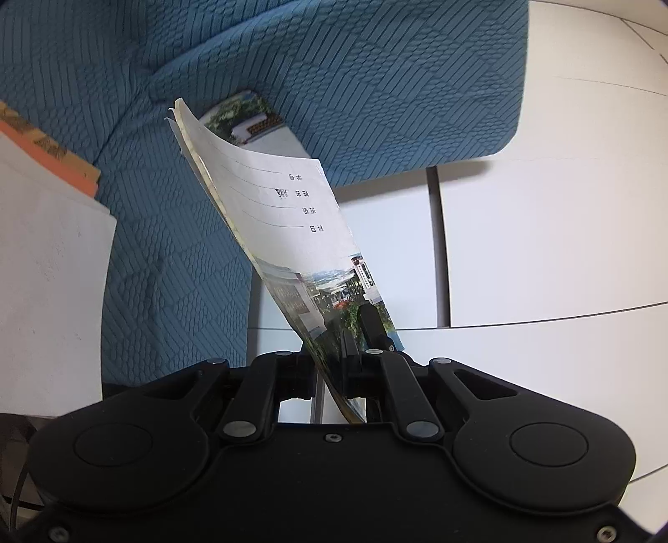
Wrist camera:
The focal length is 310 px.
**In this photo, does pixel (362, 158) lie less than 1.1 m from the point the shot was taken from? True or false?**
True.

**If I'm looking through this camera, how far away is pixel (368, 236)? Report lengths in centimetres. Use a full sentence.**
From where the picture was taken, pixel (368, 236) is about 65.5 cm away.

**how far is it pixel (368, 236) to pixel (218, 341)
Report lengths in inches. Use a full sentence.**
The vector from pixel (368, 236) to pixel (218, 341) has a length of 14.3 in.

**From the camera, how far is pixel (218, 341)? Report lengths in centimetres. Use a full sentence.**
From the lens, pixel (218, 341) is about 47.8 cm away.

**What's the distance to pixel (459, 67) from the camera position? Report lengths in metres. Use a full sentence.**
The camera is separated from pixel (459, 67) by 0.349 m.

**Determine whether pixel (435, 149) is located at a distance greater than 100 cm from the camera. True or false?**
False.

